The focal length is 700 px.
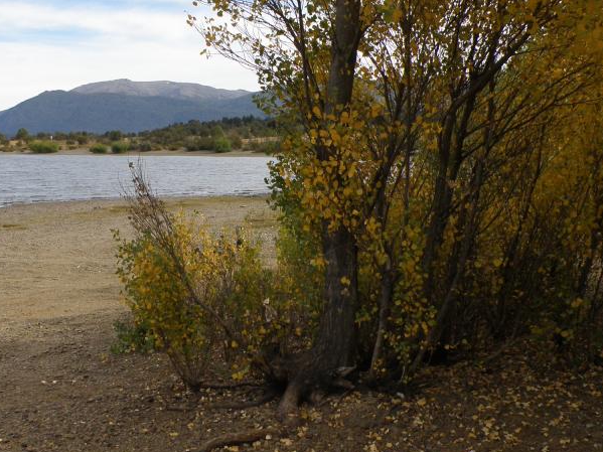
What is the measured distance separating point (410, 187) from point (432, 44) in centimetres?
123

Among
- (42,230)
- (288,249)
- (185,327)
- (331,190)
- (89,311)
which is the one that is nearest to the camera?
(331,190)

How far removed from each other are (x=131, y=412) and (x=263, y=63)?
317cm

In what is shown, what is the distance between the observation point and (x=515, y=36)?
4.71 metres

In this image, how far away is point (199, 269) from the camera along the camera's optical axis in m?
6.08

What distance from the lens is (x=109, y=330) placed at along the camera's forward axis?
8562mm

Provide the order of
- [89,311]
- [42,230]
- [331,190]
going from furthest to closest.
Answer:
[42,230]
[89,311]
[331,190]

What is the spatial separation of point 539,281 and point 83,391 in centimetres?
425

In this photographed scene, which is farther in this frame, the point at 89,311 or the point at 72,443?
the point at 89,311

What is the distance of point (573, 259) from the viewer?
19.3ft

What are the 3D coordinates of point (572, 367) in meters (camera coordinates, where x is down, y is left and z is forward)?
(1.19, -2.27, 6.17)

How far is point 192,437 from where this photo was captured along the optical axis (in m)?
5.48

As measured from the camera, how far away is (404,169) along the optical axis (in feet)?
19.0

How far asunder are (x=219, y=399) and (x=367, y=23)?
3.40 m

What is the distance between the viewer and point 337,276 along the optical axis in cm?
560

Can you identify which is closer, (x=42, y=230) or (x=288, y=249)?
(x=288, y=249)

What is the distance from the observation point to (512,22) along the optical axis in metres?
4.62

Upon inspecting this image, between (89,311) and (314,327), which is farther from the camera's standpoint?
(89,311)

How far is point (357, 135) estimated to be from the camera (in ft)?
16.9

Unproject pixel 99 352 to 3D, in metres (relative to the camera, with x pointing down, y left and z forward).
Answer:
(1.41, 2.26, 7.72)

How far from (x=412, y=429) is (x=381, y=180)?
6.07 ft

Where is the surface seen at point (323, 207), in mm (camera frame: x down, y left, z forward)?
(-131, -152, 4976)

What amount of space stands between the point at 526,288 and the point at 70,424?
401 cm
